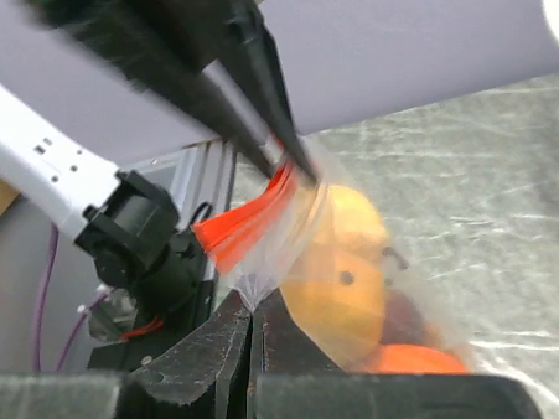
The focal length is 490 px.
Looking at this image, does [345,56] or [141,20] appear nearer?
[141,20]

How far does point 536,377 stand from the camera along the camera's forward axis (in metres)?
0.35

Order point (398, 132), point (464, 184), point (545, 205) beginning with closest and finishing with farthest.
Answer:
point (545, 205) < point (464, 184) < point (398, 132)

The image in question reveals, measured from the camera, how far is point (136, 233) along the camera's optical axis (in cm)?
41.7

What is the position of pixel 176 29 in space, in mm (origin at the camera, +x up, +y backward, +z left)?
(63, -173, 36)

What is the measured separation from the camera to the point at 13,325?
1.886 ft

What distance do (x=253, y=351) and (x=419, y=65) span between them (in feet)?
2.05

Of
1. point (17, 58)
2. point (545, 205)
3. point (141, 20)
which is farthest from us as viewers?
point (17, 58)

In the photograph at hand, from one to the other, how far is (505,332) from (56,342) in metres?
0.46

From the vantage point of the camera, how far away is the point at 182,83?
18.4 cm

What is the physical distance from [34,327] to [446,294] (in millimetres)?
460

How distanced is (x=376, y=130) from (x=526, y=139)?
0.18 m

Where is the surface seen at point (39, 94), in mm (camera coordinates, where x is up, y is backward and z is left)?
(167, -711, 352)

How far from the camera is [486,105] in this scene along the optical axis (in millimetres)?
603

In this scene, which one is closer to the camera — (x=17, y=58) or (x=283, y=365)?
(x=283, y=365)

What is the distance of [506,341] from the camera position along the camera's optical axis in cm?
38.0

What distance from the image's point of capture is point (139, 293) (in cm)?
47.1

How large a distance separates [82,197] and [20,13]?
38.2cm

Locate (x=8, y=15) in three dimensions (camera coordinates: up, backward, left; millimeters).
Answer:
(254, -639, 356)

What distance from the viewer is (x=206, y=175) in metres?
0.68

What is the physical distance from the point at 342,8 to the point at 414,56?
114 mm

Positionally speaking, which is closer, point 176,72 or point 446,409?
point 446,409

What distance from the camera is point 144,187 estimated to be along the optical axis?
0.44m
